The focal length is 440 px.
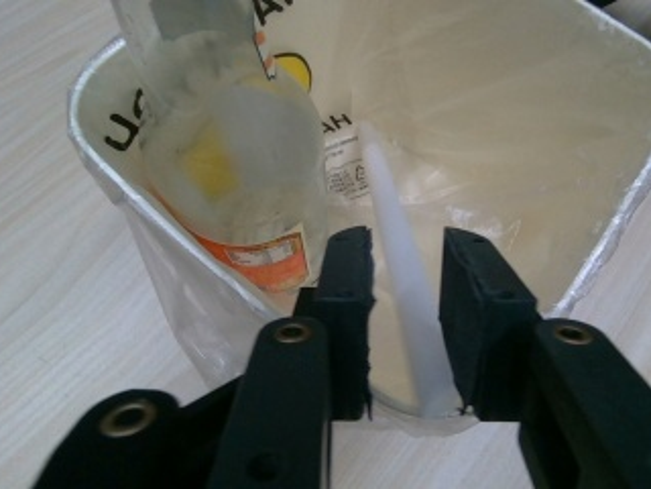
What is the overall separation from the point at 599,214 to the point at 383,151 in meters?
0.17

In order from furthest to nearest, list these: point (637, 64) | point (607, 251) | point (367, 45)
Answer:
1. point (367, 45)
2. point (637, 64)
3. point (607, 251)

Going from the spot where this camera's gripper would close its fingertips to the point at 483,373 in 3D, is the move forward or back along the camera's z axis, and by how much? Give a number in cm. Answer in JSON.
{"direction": "back", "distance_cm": 3.4}

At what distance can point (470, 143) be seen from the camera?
237 mm

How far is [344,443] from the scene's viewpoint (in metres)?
0.24

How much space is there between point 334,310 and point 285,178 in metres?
0.09

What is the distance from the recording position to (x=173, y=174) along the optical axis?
151 millimetres

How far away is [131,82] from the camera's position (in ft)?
0.52

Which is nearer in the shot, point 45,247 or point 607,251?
point 607,251

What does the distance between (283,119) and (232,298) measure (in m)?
0.06

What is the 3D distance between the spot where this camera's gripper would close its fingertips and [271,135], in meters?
0.07

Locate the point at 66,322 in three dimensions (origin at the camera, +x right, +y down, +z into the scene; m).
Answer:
(-0.147, 0.045, 0.265)

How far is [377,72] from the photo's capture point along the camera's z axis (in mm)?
250

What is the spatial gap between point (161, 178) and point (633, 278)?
0.905 feet

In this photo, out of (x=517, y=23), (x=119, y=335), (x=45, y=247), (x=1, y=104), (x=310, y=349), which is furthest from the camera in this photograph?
(x=1, y=104)

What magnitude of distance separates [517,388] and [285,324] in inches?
1.71

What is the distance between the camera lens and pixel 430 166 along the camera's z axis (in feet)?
0.91

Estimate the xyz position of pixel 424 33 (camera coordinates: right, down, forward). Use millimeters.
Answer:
(48, -102, 211)

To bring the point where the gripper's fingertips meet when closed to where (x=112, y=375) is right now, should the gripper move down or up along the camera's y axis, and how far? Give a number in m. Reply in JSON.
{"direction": "down", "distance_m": 0.064}

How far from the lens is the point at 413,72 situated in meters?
0.23

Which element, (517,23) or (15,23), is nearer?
(517,23)

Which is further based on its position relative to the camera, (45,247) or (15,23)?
(15,23)

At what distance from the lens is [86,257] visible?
27.9 centimetres

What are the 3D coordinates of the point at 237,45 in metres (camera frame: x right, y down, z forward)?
(-0.023, -0.053, 0.121)

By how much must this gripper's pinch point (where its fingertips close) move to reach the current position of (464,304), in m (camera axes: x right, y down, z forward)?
(0.007, 0.004, -0.027)

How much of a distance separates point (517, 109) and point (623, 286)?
0.478 ft

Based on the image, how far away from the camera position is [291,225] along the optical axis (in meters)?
0.17
